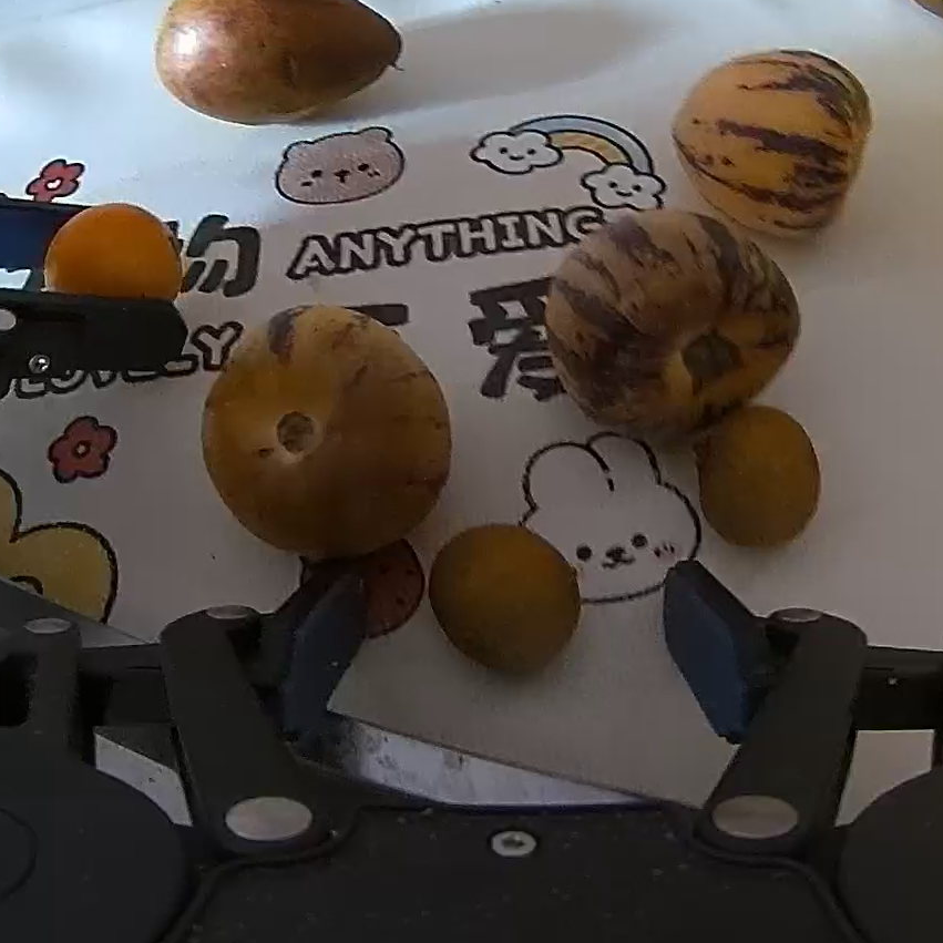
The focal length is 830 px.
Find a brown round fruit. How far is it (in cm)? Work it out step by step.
Position in the image: (501, 588)
Edge pixels: (440, 551), (567, 642)
Apparent size = √((567 - 440)² + (642 - 551)²) = 156 px
Actual size ≈ 2.9 cm
Distance from the camera = focal length · actual size / apparent size = 830 · 2.9 / 156 = 15.4 cm
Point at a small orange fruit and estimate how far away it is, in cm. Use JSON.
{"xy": [113, 249], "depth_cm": 17.6}
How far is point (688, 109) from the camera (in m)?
0.209
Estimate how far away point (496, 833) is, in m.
0.056
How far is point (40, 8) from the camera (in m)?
0.296
